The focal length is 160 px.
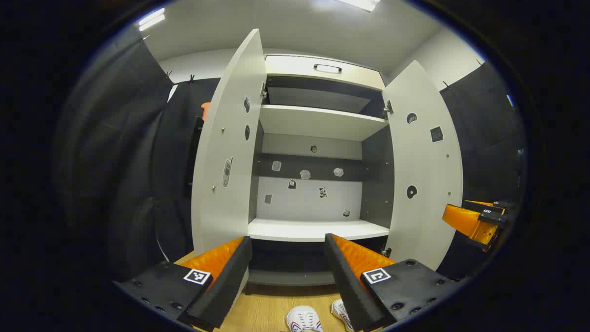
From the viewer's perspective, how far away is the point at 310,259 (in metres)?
0.580

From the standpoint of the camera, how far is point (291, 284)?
369mm

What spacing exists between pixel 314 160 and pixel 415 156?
445mm

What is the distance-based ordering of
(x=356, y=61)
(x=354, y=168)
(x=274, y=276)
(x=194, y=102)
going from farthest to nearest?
(x=356, y=61) > (x=194, y=102) > (x=354, y=168) > (x=274, y=276)

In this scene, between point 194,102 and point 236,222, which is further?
point 194,102

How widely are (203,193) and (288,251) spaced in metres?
0.639

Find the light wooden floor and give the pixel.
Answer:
(264, 308)

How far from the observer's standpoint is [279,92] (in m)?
0.637

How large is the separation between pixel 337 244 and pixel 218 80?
130.0 cm

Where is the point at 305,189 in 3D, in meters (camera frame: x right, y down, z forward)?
(0.047, 0.119, 0.697)

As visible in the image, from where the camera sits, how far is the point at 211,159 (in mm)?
195

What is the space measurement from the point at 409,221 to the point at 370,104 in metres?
0.558

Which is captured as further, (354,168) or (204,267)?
(354,168)

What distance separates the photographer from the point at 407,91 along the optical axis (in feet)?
1.131

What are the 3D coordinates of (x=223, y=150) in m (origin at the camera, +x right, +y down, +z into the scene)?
(-0.115, -0.029, 0.234)

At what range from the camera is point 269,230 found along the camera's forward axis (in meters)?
0.468

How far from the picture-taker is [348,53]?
152.9cm

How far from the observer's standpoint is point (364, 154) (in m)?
0.700
